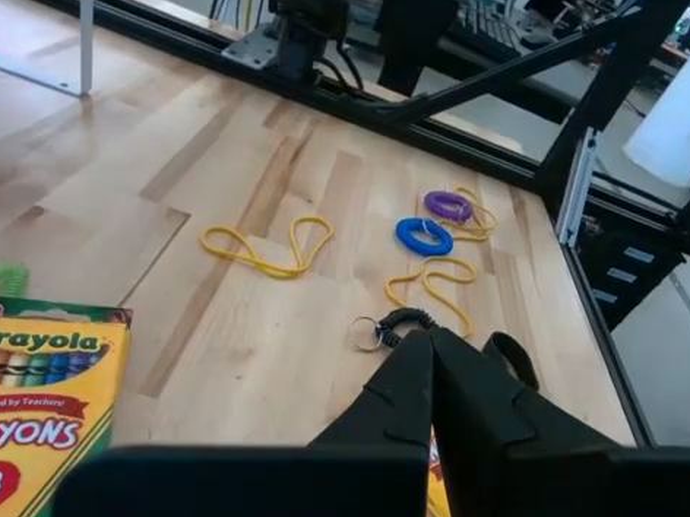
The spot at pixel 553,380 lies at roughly 35.0 centimeters from the camera.
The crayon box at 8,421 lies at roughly 21.0 centimeters from the camera.
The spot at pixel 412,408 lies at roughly 6.7 centimeters from the camera.
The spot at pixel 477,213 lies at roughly 52.1 centimeters from the camera.
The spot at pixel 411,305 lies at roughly 36.9 centimeters from the camera.
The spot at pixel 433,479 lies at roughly 24.7 centimeters from the camera.
